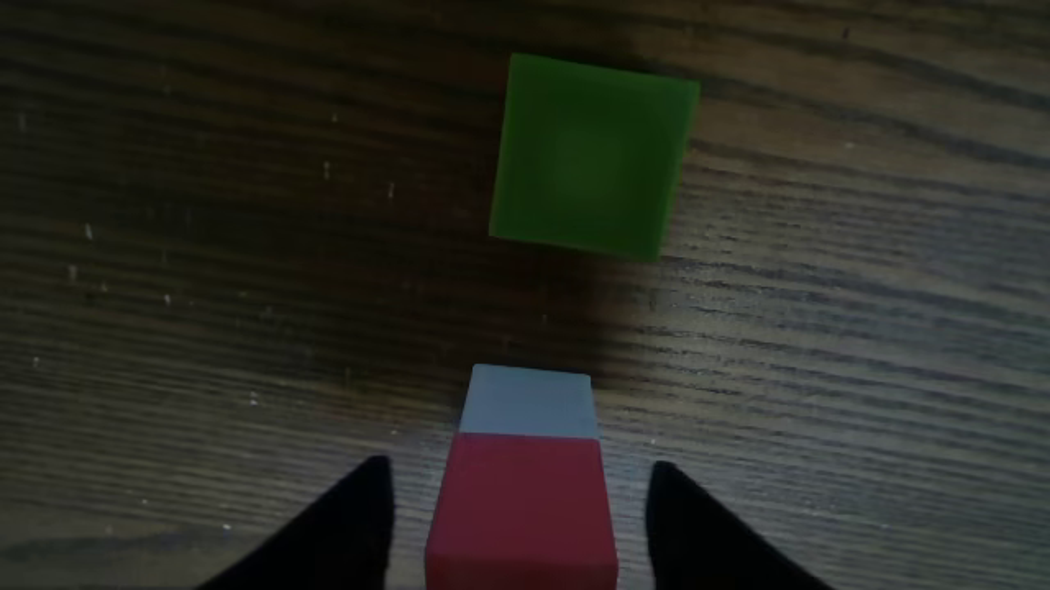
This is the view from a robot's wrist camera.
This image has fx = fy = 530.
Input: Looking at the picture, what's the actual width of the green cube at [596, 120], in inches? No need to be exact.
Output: 1in or so.
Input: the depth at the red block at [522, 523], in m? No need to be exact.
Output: Looks like 0.07m.
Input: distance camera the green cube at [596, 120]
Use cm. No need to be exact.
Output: It's about 7cm away.
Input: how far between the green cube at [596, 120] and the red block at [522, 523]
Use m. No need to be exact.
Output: Roughly 0.06m in a straight line.
